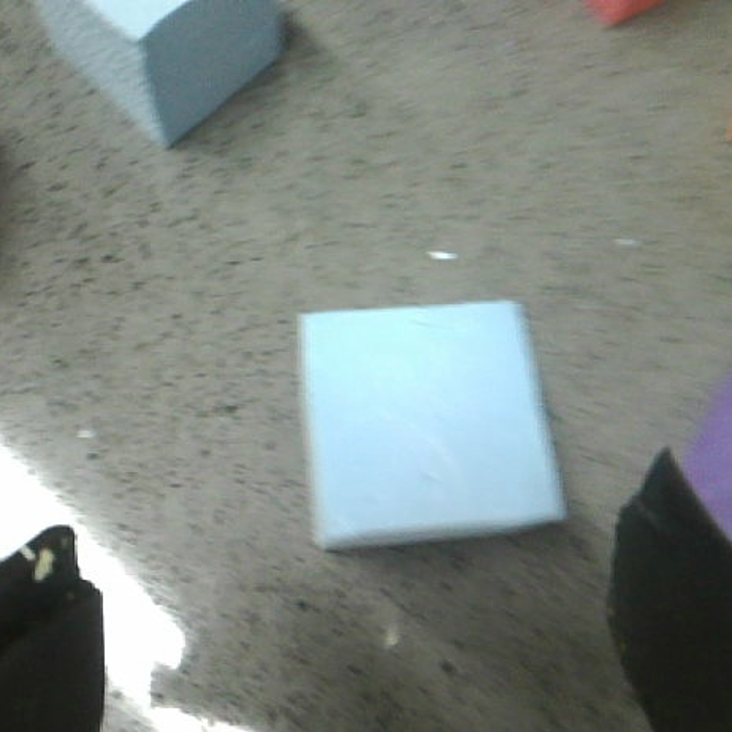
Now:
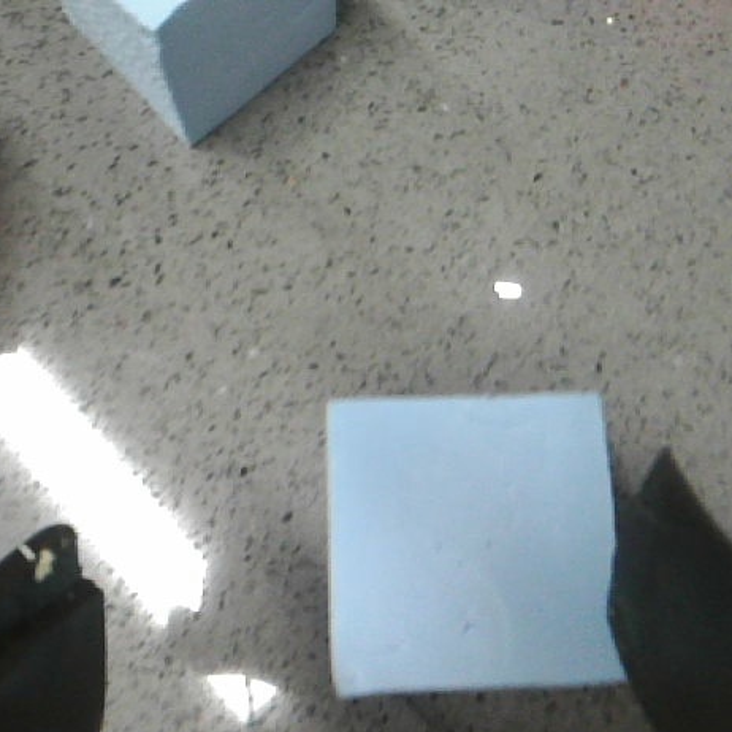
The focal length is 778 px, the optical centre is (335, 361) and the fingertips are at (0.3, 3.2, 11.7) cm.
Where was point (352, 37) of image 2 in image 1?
[295, 61]
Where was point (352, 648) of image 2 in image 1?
[338, 500]
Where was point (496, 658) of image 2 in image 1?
[451, 501]
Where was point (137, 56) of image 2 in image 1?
[120, 68]
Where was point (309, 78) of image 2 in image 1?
[261, 93]
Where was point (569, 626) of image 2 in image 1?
[507, 474]
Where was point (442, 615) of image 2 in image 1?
[405, 472]
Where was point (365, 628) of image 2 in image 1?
[346, 484]
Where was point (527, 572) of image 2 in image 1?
[470, 435]
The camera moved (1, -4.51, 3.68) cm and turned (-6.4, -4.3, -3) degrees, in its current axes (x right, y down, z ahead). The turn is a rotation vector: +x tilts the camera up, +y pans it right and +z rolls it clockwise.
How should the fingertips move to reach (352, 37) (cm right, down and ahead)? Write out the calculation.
Match in image 1: (295, 61)
Lens distortion: small
Without the rotation = (295, 61) rotated by (6.4, 4.3, 3) degrees = (372, -44)
Parallax in y = -44 − 37 = -81 px
Pixels from centre = -44 − 361 = -405 px
Depth = (focal length × move down − pixels from centre × move ahead) / parallax = (778 × (-4.51) − (-405) × 3.68) / (-81) = (-3508.78 − (-1490.4)) / (-81) = -2018.38 / (-81) = 24.9 cm
Right of the camera = (x − centre x) × depth / focal length = (352 − 335) × 24.9 / 778 = 0.5 cm
Down from the camera = (y − centre y) × depth / focal length = (37 − 361) × 24.9 / 778 = -10.4 cm
From the fingertips = (right, down, depth) − fingertips = (0.5, -10.4, 24.9) − (0.3, 3.2, 11.7) = (0.2, -13.6, 13.2) cm
Between the fingers? no
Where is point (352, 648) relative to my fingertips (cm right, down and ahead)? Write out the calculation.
Match in image 1: (338, 500)
Lens distortion: small
Without the rotation = (338, 500) rotated by (6.4, 4.3, 3) degrees = (391, 413)
Parallax in y = 413 − 648 = -235 px
Pixels from centre = 413 − 361 = 52 px
Depth = (focal length × move down − pixels from centre × move ahead) / parallax = (778 × (-4.51) − 52 × 3.68) / (-235) = (-3508.78 − 191.36) / (-235) = -3700.14 / (-235) = 15.7 cm
Right of the camera = (x − centre x) × depth / focal length = (352 − 335) × 15.7 / 778 = 0.3 cm
Down from the camera = (y − centre y) × depth / focal length = (648 − 361) × 15.7 / 778 = 5.8 cm
From the fingertips = (right, down, depth) − fingertips = (0.3, 5.8, 15.7) − (0.3, 3.2, 11.7) = (0.0, 2.6, 4.0) cm
Between the fingers? no
